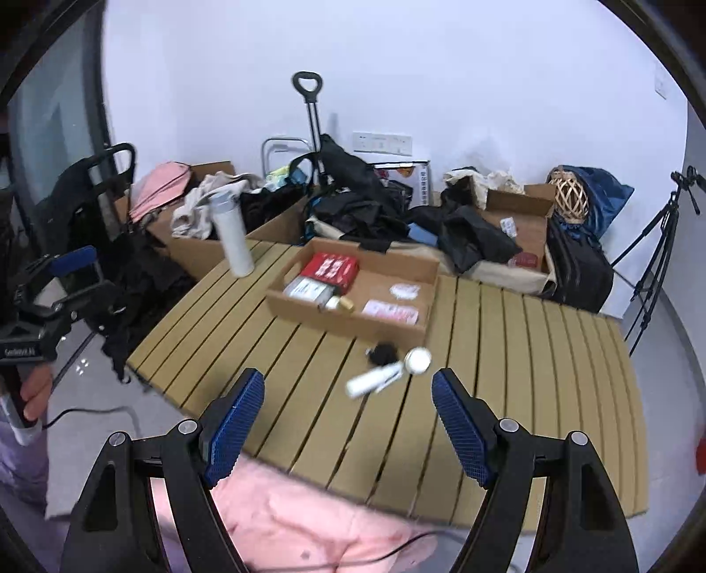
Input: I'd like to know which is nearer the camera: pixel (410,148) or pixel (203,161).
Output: Pixel (410,148), I think.
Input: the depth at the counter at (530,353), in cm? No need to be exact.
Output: The counter at (530,353) sits about 44 centimetres away.
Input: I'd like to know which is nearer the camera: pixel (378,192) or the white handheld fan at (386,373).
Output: The white handheld fan at (386,373) is nearer.
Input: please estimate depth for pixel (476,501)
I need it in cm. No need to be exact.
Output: It's roughly 26 centimetres from the lens.
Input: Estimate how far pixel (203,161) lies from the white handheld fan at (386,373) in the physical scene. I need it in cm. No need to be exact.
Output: That's roughly 157 centimetres.
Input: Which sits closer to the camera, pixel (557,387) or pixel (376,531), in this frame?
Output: Pixel (376,531), it seems.
